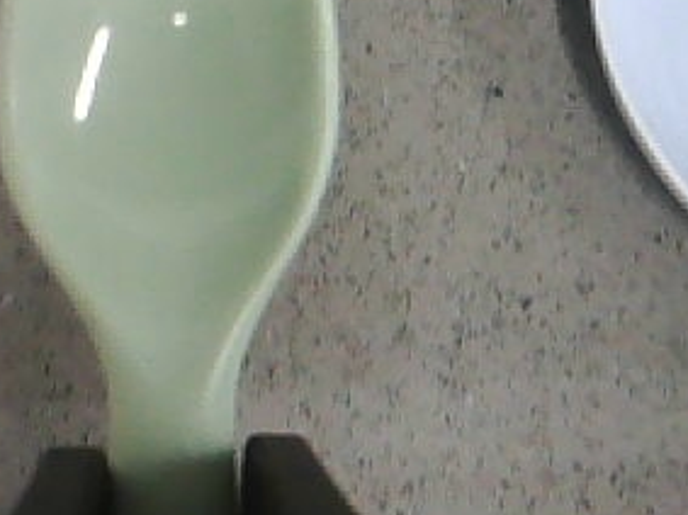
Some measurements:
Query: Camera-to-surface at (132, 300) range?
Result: The surface at (132, 300) sits about 12.4 centimetres away.
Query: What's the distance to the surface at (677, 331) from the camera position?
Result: Estimated at 37.6 centimetres.
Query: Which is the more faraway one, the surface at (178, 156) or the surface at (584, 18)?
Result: Farther: the surface at (584, 18)
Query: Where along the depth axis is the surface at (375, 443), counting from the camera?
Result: 35.2 centimetres, roughly.
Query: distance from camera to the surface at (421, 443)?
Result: Around 35.4 centimetres.
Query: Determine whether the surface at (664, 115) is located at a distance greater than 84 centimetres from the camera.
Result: no
